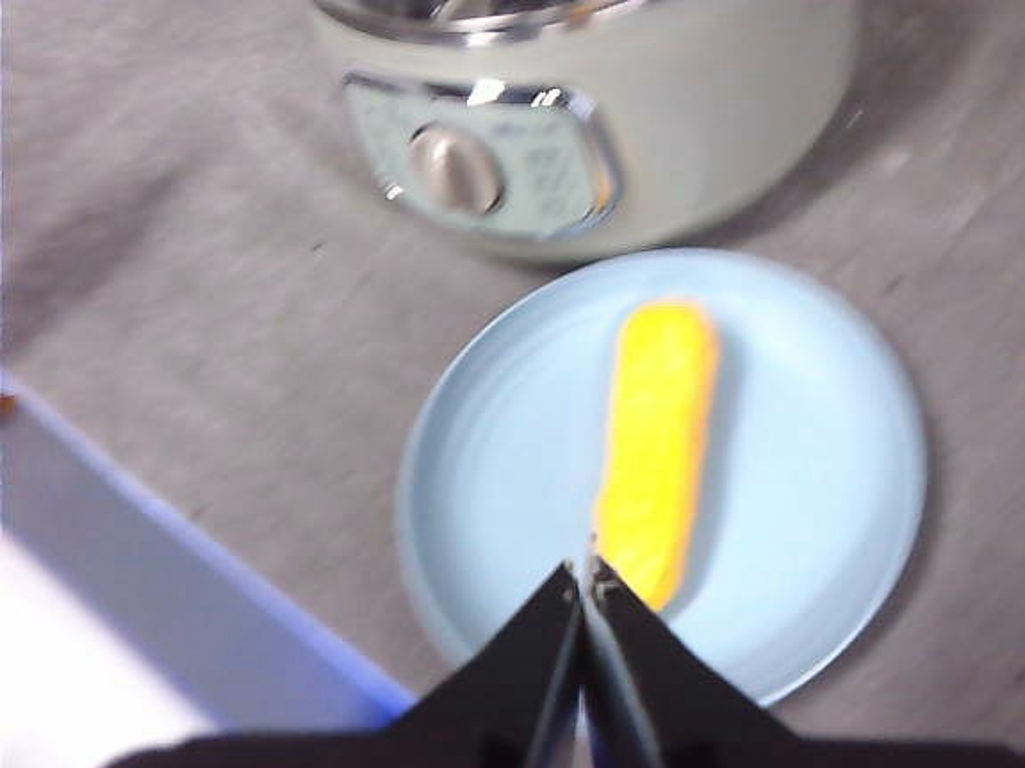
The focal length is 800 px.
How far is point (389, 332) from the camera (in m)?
0.403
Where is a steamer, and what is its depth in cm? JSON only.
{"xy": [712, 125], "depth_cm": 31.7}
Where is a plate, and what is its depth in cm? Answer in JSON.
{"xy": [820, 446], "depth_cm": 32.0}
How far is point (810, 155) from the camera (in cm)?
40.1
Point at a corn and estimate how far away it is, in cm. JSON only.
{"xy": [656, 449], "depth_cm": 30.1}
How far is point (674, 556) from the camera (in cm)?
28.8
